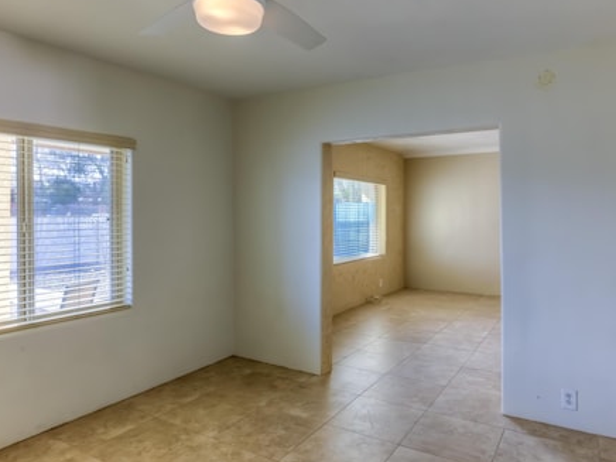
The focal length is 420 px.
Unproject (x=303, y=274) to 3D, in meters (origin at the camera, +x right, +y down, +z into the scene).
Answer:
(-0.04, 0.39, 3.84)

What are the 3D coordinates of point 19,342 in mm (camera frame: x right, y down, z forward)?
(-1800, 693, 2731)

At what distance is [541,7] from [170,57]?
2372 millimetres

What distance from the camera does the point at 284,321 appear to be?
398 cm

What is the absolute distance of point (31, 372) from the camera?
110 inches

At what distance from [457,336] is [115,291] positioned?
3632mm

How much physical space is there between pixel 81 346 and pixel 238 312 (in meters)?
1.52

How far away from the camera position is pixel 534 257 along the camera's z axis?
2828mm

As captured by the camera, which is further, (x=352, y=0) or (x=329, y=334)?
(x=329, y=334)

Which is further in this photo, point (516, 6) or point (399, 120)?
point (399, 120)

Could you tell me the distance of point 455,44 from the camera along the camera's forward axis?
8.78ft

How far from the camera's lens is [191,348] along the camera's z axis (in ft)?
12.7

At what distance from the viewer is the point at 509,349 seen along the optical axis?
294 cm

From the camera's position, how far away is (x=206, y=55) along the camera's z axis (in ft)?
9.65

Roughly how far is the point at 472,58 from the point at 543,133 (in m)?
0.72

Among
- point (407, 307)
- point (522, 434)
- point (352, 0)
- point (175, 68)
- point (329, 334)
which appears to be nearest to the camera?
point (352, 0)

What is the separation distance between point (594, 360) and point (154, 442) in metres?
2.83

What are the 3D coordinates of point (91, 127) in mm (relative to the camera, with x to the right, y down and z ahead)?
(-1547, -742, 3051)

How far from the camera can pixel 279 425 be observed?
2902mm

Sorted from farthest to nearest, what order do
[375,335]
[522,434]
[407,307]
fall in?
[407,307] → [375,335] → [522,434]

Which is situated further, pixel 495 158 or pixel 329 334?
pixel 495 158

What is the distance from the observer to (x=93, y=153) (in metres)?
3.13

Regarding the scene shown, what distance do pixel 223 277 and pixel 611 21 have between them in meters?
3.55
